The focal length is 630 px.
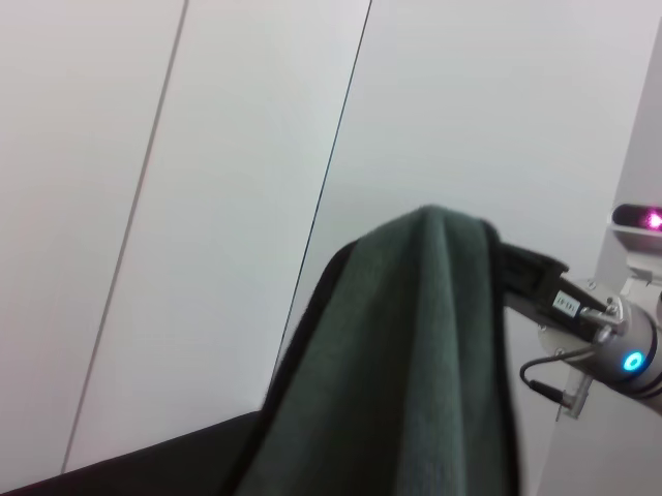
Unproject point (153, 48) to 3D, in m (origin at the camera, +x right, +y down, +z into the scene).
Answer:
(-0.141, -0.168, 0.525)

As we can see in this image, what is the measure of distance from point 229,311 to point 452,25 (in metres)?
0.50

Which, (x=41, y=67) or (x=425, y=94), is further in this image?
(x=425, y=94)

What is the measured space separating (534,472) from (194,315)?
18.72 inches

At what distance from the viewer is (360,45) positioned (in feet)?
2.98

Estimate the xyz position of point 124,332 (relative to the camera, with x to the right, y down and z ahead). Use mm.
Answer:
(-190, 78, 605)

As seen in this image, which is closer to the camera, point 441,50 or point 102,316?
point 102,316

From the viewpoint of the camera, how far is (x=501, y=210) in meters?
0.86

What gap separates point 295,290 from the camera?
0.93m

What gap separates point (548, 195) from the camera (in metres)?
0.84

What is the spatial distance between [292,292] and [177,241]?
0.32 m

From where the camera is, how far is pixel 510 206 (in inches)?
33.61

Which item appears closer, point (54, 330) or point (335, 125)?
point (54, 330)

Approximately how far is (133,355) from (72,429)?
0.09 m

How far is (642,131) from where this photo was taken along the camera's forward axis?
867mm

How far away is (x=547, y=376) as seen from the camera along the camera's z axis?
81.1cm

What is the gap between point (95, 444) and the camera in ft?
2.02

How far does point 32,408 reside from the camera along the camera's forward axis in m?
0.53

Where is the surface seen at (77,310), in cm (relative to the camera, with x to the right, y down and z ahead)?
(-21.1, 5.1, 54.1)

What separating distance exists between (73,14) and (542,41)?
626 millimetres

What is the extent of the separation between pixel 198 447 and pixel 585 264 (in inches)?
21.25
